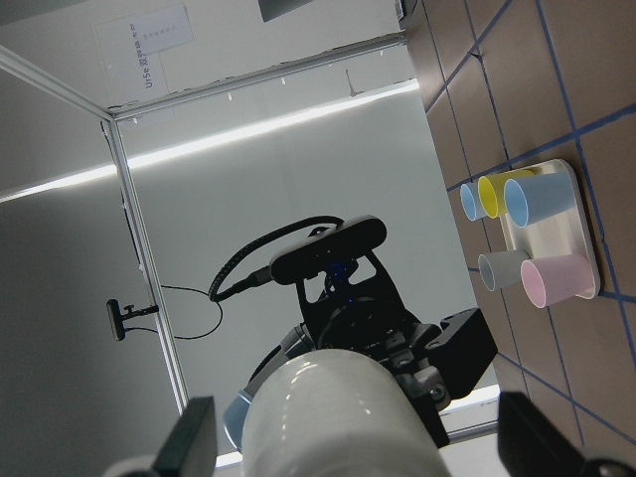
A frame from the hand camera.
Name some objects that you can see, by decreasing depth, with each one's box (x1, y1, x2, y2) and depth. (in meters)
1. light gray cup: [478, 250, 529, 291]; 0.899 m
2. yellow cup: [478, 169, 534, 219]; 0.792 m
3. white tray: [500, 159, 600, 299]; 0.741 m
4. pink cup: [521, 254, 594, 308]; 0.681 m

